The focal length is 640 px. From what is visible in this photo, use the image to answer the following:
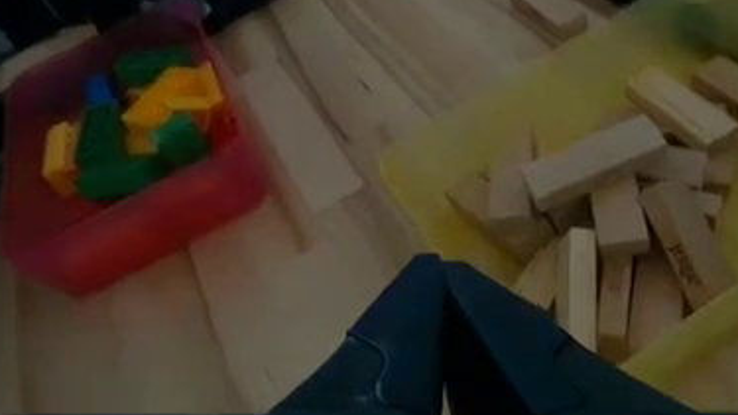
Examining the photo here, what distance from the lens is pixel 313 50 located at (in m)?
0.589

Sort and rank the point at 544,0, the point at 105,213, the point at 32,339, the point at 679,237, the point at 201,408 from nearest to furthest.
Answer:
1. the point at 679,237
2. the point at 201,408
3. the point at 105,213
4. the point at 32,339
5. the point at 544,0

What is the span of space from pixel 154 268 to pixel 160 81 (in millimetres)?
149

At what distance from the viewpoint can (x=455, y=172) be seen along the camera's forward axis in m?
0.409

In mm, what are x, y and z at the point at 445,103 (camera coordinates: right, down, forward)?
(59, -81, 491)

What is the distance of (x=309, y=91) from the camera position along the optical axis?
1.812ft

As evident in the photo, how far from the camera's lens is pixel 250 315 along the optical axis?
423 millimetres

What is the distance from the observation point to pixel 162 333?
43.7 centimetres

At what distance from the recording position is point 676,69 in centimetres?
42.6

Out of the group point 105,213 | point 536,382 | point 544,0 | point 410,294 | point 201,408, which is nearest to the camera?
point 536,382

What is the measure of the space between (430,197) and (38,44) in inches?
23.47

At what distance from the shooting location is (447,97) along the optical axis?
0.493 meters

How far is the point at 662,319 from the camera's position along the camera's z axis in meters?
0.321

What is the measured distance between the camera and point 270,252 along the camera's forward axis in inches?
17.75

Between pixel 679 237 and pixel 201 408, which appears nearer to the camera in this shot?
pixel 679 237

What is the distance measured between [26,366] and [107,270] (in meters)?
0.083

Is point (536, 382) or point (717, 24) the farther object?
point (717, 24)

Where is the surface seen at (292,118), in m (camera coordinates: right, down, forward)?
(-0.064, -0.074, 0.535)

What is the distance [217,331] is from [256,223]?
8.6 centimetres

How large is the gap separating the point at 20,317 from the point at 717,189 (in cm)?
48.5

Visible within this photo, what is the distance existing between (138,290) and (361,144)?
0.194 m

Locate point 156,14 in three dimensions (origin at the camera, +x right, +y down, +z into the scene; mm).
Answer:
(-201, -182, 599)

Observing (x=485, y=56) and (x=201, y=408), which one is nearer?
(x=201, y=408)
